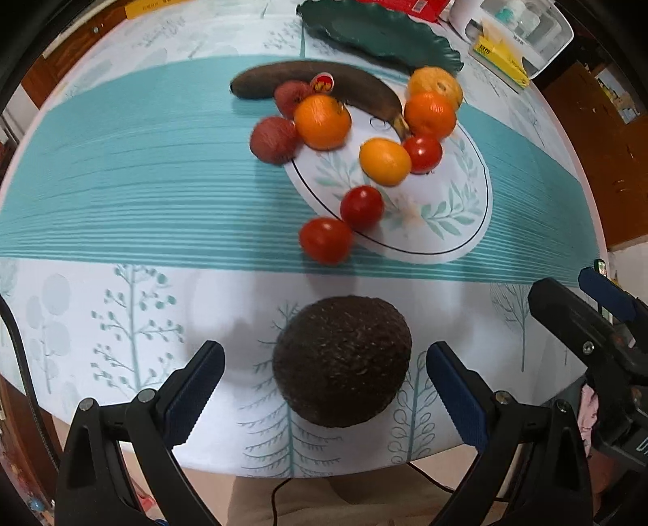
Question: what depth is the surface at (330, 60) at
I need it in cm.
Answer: 19.0 cm

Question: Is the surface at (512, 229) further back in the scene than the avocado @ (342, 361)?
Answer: Yes

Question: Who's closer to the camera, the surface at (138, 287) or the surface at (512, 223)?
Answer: The surface at (138, 287)

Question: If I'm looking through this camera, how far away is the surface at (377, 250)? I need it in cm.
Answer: 15.8 cm

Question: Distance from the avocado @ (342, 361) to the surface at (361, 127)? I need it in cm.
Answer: 17.7 cm

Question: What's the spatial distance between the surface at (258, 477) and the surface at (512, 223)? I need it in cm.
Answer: 30.4 cm

